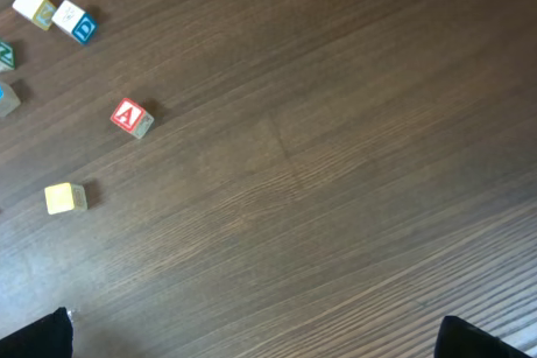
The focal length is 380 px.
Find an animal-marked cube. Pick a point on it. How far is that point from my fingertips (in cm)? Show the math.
Where the fingertips would meet: pixel (253, 333), depth ≈ 9.5 cm
Animal-marked cube: pixel (132, 118), depth ≈ 41.4 cm
Forward = object depth - fingertip depth = 41.4 - 9.5 = 31.9 cm
Right of the fingertips ≈ -13.3 cm
Down from the fingertips ≈ -11.9 cm
Straight-line distance = √(forward² + right² + down²) = √(31.9² + (-13.3)² + (-11.9)²) = 36.6 cm
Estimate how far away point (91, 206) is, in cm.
43.9
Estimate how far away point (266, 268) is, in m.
0.41
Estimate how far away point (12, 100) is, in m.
0.45
